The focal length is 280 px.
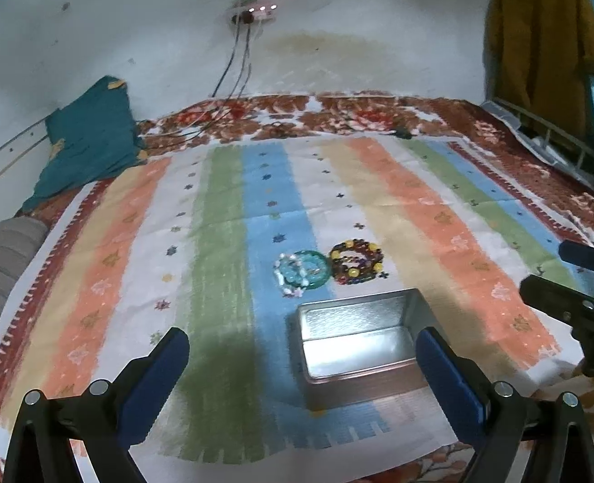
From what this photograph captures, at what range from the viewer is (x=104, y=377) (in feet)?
0.84

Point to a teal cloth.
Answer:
(89, 145)

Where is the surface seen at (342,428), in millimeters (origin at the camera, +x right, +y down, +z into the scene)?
(43, 177, 219)

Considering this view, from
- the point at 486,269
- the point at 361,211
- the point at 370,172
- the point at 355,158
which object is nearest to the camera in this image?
the point at 486,269

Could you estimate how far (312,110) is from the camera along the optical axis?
972 mm

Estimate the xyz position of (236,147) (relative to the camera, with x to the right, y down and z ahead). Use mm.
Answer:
(-180, -282, 789)

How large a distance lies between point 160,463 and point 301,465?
13.7 centimetres

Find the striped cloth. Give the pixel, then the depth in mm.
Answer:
(434, 208), 537 mm

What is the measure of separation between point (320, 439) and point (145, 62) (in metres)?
1.26

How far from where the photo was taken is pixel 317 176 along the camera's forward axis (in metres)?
0.64

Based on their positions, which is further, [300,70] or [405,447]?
[300,70]

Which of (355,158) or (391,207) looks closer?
(391,207)

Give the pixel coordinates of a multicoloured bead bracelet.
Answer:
(357,261)

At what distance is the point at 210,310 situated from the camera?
1.149ft

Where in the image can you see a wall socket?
[257, 12]

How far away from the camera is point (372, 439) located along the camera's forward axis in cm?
19.7

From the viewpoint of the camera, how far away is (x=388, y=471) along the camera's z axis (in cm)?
15.3

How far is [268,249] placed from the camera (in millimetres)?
449

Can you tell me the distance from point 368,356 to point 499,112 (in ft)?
4.50

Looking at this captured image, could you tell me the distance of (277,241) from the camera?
464 millimetres

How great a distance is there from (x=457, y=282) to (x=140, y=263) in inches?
20.51
